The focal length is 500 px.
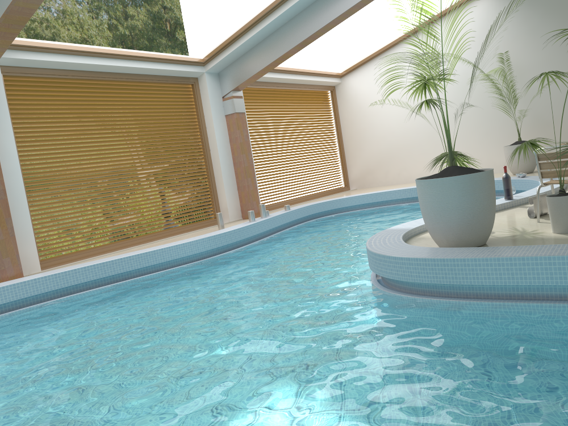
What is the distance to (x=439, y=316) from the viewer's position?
3.53m

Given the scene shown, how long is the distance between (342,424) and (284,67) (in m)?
10.6

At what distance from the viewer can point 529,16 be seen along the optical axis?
36.7 ft

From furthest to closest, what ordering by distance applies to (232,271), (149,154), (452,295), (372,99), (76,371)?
(372,99) → (149,154) → (232,271) → (452,295) → (76,371)

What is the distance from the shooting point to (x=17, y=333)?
4956 mm

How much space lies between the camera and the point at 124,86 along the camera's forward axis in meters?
9.10

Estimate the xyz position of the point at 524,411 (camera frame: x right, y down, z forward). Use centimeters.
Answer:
(103, 85, 217)

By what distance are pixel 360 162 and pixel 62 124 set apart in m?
8.42

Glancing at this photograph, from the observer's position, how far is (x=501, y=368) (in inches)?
102

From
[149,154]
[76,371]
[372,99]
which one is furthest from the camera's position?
[372,99]

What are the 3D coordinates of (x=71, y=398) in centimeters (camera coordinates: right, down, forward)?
(-131, 114, 310)

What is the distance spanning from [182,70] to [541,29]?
25.8ft

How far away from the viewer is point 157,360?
139 inches

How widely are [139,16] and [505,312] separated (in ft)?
65.1

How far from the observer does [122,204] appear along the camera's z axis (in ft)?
29.2

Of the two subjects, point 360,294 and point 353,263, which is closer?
point 360,294

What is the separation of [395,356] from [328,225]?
6563mm

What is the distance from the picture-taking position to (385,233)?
17.5ft

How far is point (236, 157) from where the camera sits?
410 inches

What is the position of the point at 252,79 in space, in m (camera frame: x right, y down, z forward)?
(-0.63, -2.65, 9.99)

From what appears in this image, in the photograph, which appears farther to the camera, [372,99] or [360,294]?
[372,99]

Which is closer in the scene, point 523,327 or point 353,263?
point 523,327

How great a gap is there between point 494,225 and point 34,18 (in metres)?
16.6
